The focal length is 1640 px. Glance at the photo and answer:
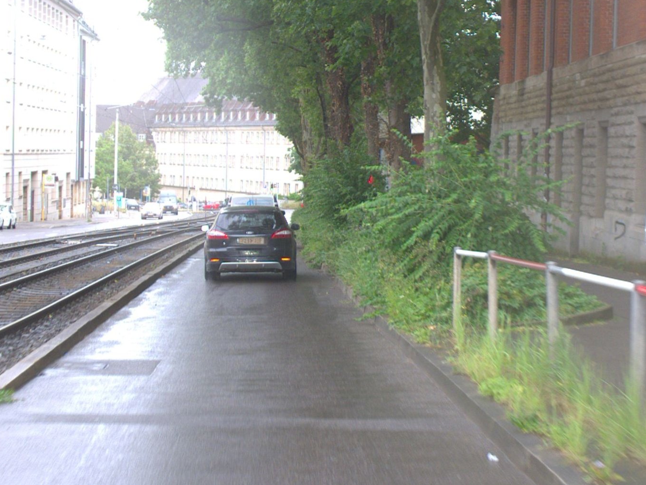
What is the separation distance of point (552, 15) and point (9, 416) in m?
33.7

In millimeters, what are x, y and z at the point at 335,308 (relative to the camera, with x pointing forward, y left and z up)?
(23163, -175, -922)

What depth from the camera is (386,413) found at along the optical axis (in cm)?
1207

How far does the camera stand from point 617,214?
108 feet

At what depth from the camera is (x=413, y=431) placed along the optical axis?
11.2 meters

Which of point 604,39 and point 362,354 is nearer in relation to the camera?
point 362,354

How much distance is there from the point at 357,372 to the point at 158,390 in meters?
2.16

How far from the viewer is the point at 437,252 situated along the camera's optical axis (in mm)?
20434

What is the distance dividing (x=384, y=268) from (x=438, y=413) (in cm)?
976

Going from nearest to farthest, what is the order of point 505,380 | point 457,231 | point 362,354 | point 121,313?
point 505,380, point 362,354, point 457,231, point 121,313

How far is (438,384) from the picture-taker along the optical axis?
13809 millimetres

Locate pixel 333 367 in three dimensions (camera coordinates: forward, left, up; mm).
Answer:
(15184, -102, -1150)

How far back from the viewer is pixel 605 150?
1360 inches

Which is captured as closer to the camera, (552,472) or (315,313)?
(552,472)

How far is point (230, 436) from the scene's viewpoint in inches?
425

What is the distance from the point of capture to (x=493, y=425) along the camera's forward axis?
36.5 feet

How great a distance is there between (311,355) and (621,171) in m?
17.7

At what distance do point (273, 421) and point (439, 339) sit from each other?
491 centimetres

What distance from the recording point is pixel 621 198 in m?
32.5

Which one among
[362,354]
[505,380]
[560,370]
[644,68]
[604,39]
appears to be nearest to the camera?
[560,370]

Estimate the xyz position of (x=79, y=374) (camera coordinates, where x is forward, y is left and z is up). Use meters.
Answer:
(14.57, 2.17, -1.17)

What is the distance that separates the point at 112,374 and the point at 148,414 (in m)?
3.18

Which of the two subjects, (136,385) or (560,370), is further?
(136,385)
